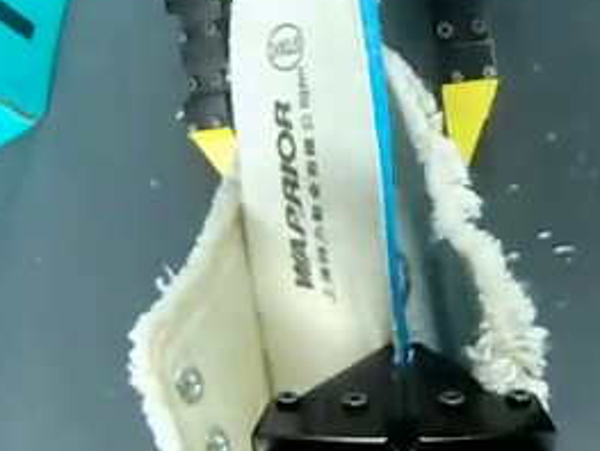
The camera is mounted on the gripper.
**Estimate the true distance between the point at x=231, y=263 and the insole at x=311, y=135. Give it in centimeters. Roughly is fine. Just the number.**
4

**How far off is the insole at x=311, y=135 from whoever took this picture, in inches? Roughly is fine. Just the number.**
4

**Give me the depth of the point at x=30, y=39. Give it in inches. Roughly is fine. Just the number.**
11

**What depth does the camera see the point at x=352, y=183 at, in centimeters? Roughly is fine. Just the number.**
11

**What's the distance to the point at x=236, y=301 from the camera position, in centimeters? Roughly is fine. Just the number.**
12

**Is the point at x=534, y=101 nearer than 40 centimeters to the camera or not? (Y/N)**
Y

